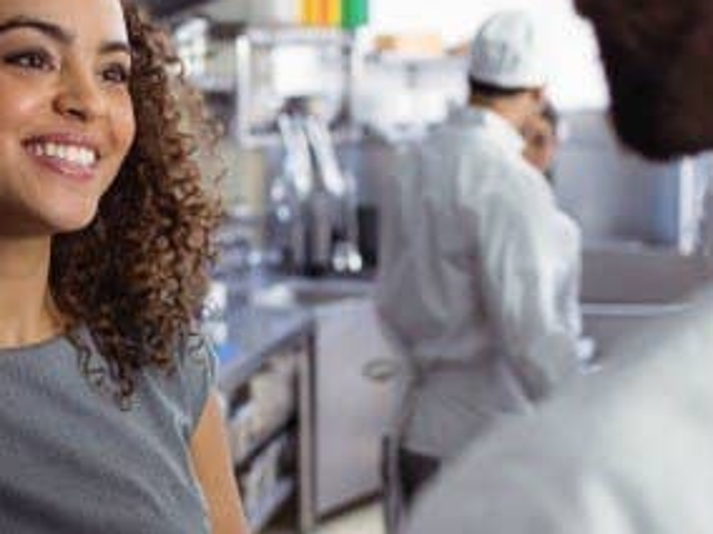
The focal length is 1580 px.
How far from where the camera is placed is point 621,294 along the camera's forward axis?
509cm

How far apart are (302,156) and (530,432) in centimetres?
502

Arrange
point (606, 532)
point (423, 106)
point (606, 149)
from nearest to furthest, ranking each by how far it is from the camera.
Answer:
point (606, 532) → point (606, 149) → point (423, 106)

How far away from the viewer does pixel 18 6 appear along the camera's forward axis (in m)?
1.39

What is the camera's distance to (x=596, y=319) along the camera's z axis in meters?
4.33

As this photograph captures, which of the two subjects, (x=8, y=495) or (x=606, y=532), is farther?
(x=8, y=495)

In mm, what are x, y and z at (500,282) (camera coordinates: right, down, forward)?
(292, 31, 3237)

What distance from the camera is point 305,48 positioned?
5.81 metres

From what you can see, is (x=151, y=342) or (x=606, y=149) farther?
(x=606, y=149)

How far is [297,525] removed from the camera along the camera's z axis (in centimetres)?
504

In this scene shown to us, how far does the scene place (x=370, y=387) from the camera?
5249 mm

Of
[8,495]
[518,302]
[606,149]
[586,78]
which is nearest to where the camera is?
[8,495]

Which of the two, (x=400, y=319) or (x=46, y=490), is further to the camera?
(x=400, y=319)

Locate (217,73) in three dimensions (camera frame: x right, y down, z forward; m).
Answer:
(-0.50, -0.69, 5.66)

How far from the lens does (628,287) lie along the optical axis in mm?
5052

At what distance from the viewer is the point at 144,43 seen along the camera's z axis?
1616mm

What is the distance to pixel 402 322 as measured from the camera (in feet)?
11.4

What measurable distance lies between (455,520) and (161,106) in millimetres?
1011

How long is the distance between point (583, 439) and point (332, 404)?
440 centimetres

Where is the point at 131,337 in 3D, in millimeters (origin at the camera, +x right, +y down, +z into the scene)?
(-215, 67, 1499)

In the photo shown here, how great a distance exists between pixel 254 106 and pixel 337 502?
4.82 feet

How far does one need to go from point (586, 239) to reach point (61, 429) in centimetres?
453

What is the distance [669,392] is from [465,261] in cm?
266
